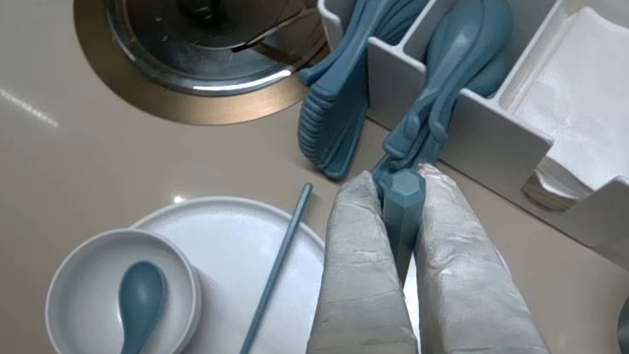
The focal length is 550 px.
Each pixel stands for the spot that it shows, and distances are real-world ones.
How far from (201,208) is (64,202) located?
132 millimetres

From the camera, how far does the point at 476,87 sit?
37.1 cm

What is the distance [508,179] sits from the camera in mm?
427

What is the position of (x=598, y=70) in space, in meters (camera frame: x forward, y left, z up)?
(0.403, -0.214, 0.081)

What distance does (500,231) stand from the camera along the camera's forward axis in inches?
18.43

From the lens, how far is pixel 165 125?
0.534 meters

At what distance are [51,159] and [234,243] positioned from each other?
7.81 inches

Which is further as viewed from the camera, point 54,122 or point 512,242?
point 54,122

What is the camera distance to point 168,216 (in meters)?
0.495

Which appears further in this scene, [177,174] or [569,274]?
[177,174]

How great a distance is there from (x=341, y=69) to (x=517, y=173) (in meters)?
0.154

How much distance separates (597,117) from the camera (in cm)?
39.0

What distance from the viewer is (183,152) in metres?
0.523

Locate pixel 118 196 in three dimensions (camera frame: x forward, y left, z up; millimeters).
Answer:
(517, 178, -18)

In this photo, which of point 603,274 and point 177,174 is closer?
point 603,274

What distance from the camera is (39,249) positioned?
510mm

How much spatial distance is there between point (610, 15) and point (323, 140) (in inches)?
9.52
